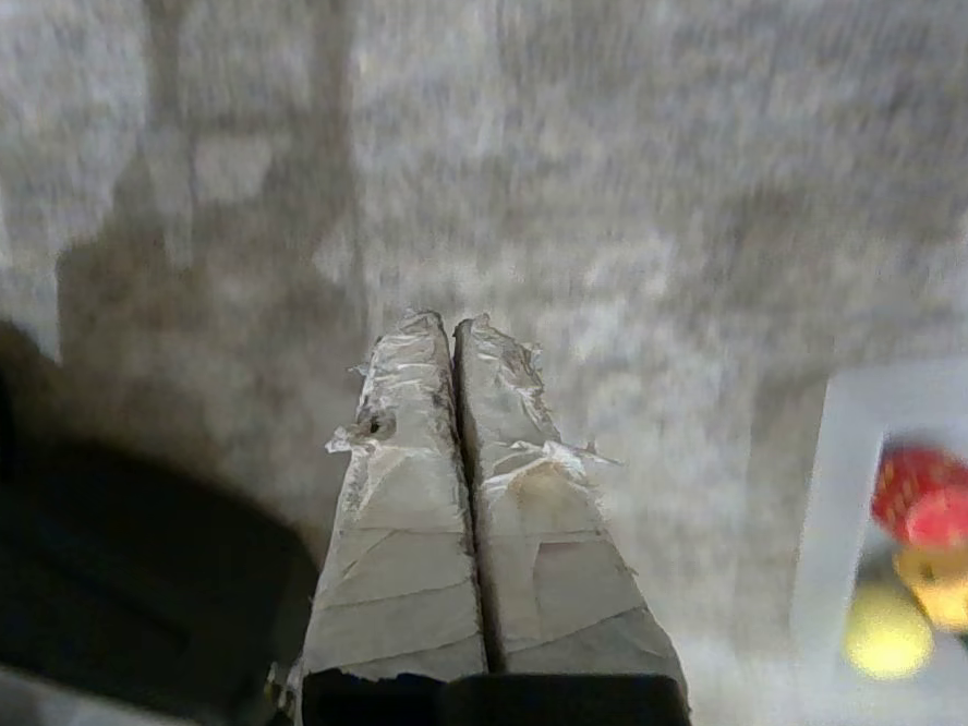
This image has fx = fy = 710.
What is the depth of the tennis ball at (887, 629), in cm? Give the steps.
Actual size ≈ 7.3 cm
Edge pixels: (887, 577), (887, 679)
Size in pixels = 679 − 577 = 102 px
Distance from the camera = focal length × actual size / size in pixels = 710 × 7.3 / 102 = 50.8 cm
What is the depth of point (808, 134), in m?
0.380
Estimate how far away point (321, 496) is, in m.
0.523
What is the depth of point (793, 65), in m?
0.364
